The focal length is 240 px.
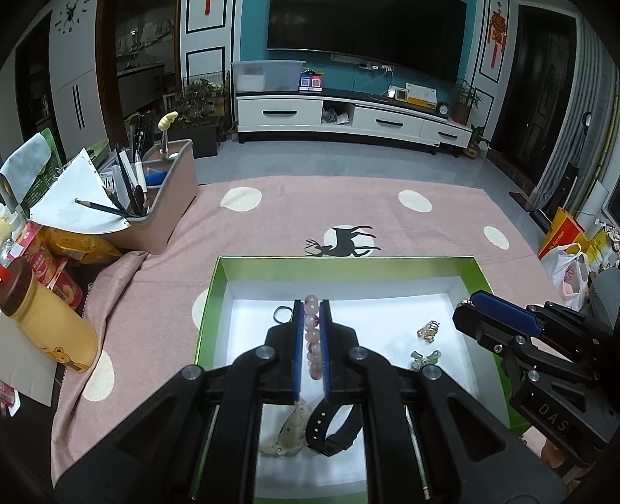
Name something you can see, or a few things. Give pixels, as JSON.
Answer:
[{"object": "pink bead bracelet", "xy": [313, 341]}, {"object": "black watch strap", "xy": [329, 427]}]

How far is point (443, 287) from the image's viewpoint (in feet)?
0.860

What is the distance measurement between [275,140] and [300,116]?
27.9 centimetres

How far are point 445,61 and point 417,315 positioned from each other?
2.270m

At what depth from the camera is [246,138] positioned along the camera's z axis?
1601mm

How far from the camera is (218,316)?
0.191 meters

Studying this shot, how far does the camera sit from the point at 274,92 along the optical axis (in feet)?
4.461

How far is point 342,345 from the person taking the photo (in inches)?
3.35

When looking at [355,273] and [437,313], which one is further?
[437,313]

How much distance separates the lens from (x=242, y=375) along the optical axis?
0.066m

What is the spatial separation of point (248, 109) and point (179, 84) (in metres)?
0.717

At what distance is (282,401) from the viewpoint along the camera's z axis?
0.218ft

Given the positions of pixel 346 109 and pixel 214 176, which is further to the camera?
pixel 346 109

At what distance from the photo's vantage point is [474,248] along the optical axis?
13.61 inches

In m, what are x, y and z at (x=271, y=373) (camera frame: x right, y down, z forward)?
(-0.013, 0.044, 0.073)

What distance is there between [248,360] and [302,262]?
13.9 centimetres

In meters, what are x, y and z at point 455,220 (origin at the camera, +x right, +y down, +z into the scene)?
(0.280, -0.049, 0.395)
